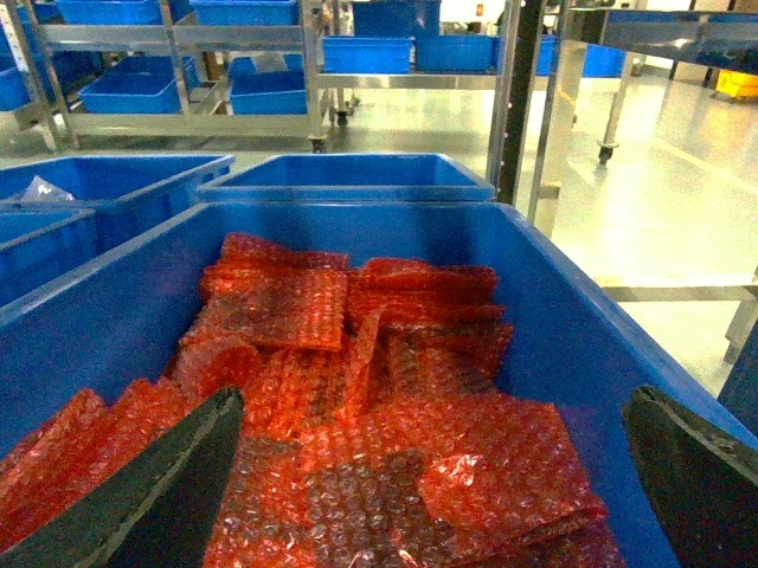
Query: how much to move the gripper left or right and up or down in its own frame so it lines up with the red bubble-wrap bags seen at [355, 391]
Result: left by 3.3 cm / down by 14.8 cm
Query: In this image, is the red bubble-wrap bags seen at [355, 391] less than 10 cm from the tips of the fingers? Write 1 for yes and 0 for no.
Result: 0
